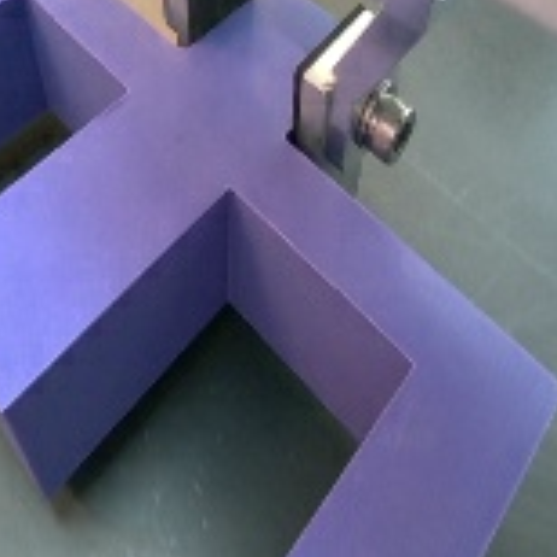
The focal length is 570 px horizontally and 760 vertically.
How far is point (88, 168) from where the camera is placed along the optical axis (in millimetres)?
122

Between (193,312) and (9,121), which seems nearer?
(193,312)

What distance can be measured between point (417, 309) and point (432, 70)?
0.105 metres

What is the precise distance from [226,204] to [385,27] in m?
0.045

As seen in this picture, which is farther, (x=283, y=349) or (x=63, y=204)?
(x=283, y=349)

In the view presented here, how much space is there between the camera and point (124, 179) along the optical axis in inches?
4.78

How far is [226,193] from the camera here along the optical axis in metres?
0.122

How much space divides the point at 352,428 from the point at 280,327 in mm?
24

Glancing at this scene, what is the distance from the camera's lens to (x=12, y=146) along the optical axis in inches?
6.53

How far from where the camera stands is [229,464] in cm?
12.7

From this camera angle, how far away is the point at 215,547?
11.8 centimetres

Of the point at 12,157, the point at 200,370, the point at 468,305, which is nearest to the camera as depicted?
the point at 468,305

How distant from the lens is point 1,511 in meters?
0.117

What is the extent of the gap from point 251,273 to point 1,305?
0.055 metres

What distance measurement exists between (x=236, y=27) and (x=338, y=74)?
0.130ft

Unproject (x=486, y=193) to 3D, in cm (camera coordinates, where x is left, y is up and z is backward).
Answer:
(-6.2, 1.9, -17.2)

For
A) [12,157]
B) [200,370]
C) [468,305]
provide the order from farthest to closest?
[12,157]
[200,370]
[468,305]

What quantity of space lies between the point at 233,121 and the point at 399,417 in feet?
0.209

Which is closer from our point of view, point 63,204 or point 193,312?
point 63,204

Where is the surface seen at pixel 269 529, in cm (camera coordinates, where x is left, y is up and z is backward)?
(0.2, -4.0, -12.1)

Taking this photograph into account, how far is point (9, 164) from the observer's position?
16.3cm

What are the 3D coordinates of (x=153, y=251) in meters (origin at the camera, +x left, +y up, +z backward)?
(0.025, 0.004, -0.113)

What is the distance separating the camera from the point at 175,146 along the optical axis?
12.7 cm
